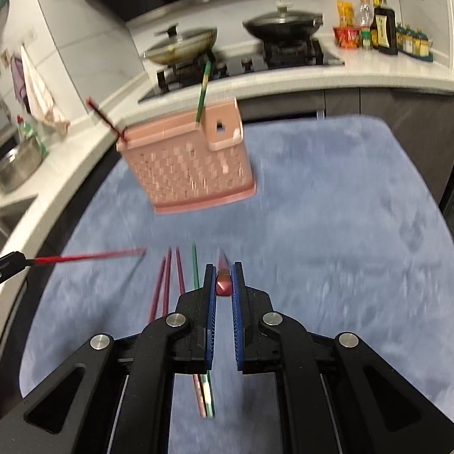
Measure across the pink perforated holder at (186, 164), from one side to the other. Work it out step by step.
Physical span ≈ 16.2 cm
Edges: (174, 113), (197, 209)
Span in the image = sqrt((197 - 174)^2 + (209 - 113)^2) = 99 px
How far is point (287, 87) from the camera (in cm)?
63.8
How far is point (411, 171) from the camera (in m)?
0.338
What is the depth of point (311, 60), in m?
0.699
